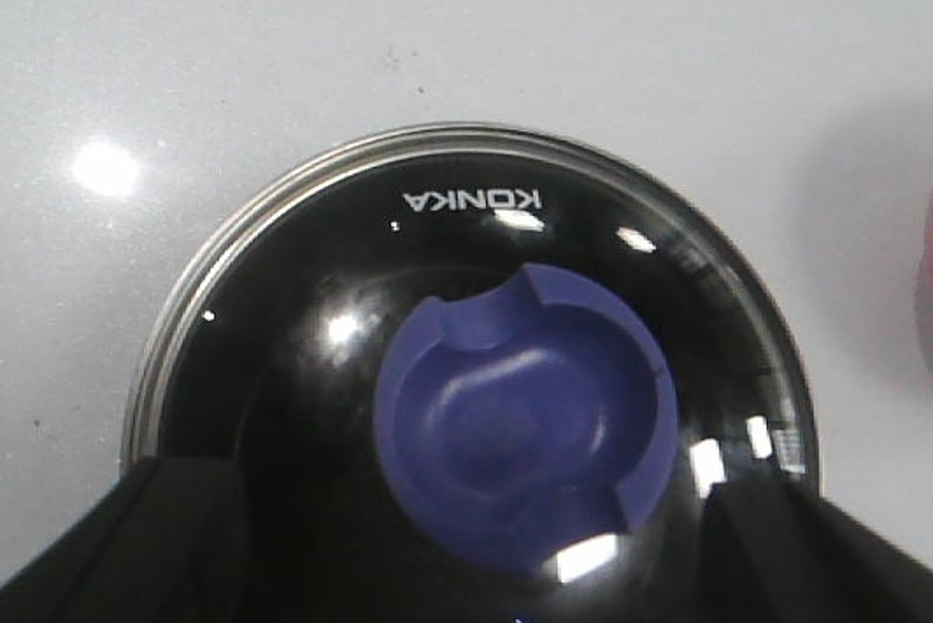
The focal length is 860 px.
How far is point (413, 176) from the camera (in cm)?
22.8
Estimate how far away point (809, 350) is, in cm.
32.5
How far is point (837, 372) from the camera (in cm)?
32.4
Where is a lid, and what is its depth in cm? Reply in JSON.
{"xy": [479, 358], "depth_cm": 17.6}
